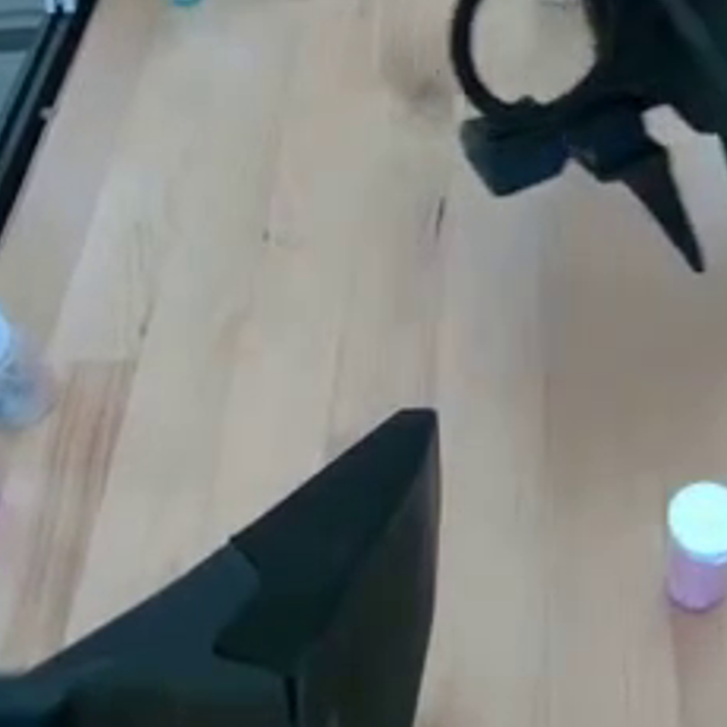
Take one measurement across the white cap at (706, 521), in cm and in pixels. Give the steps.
True size: about 2.7 cm
Opposite edges: (706, 482), (706, 561)
Size in the image = 561 - 482 = 79 px
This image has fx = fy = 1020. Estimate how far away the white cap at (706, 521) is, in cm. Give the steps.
Depth = focal length * true size / size in the image = 1020 * 2.7 / 79 = 34.9 cm
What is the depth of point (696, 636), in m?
0.377
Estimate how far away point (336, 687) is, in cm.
6.5
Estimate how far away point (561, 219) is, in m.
0.508
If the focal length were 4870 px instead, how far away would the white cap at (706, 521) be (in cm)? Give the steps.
Depth = focal length * true size / size in the image = 4870 * 2.7 / 79 = 166.4 cm
